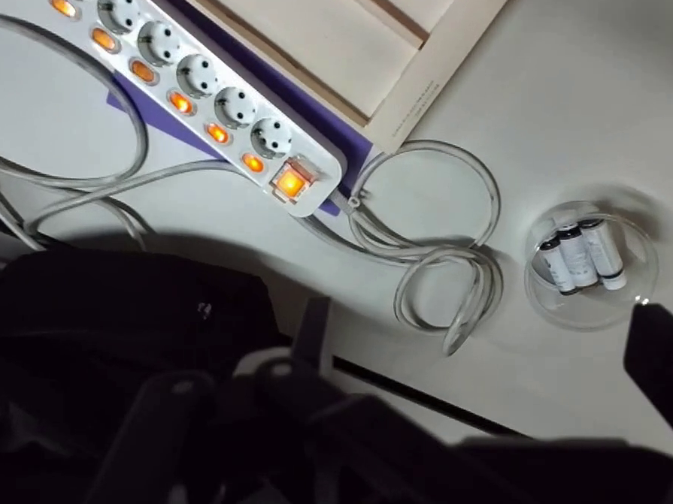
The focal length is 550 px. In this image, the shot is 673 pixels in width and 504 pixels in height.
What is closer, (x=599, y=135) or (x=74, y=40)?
(x=599, y=135)

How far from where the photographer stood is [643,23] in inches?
18.39

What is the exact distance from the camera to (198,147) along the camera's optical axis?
578mm

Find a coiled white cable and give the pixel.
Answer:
(448, 255)

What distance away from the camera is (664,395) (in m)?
0.134

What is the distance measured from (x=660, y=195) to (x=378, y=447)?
0.542 m

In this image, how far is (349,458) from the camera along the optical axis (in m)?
0.087

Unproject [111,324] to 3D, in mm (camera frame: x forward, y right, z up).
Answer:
(495, -194, -63)

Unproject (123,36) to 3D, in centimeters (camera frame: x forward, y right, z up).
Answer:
(51.3, -18.9, 19.3)

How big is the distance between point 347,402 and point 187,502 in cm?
2.9

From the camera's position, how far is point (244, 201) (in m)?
0.594

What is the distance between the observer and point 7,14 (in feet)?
1.829

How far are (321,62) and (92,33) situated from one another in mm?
206

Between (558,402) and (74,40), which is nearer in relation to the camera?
(74,40)

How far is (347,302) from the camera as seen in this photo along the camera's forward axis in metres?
0.621

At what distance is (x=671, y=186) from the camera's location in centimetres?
51.4

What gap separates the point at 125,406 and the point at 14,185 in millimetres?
308

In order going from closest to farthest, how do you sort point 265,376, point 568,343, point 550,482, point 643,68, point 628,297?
point 550,482, point 265,376, point 643,68, point 628,297, point 568,343
